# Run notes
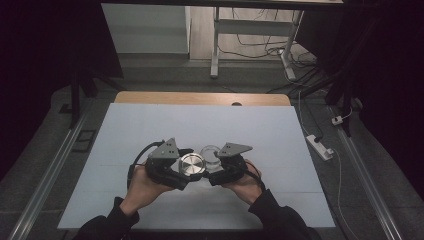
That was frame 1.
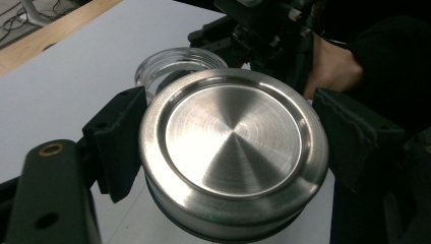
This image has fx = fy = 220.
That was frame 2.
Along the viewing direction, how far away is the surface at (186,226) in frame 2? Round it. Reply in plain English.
Roughly 8 centimetres from the viewpoint.

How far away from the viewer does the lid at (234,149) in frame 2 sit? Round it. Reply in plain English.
That's 8 centimetres.

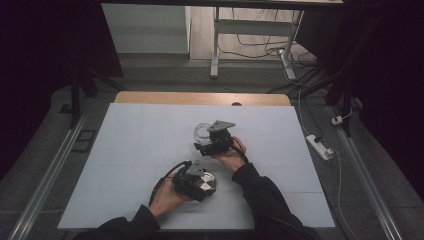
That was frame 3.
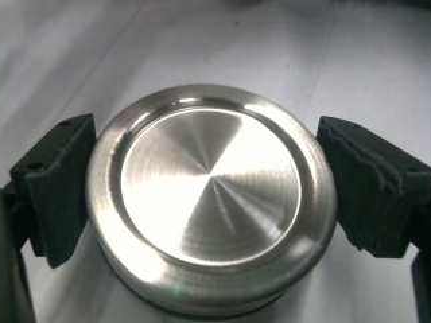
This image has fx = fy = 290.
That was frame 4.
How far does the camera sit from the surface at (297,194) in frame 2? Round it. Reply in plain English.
Approximately 7 centimetres.

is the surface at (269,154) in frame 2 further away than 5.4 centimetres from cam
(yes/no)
Yes

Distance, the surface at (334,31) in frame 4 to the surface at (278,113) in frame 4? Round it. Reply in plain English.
roughly 9 centimetres

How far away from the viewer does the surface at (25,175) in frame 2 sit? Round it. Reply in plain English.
6 centimetres, roughly.

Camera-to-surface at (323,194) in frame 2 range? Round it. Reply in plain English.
About 26 centimetres.

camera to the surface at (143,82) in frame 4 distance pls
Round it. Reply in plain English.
That's 13 centimetres.

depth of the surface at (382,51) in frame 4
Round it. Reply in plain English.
Its depth is about 15 centimetres.

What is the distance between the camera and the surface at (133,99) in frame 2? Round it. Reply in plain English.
The depth is 9 centimetres.

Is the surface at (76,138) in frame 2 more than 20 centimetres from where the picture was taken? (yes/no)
Yes

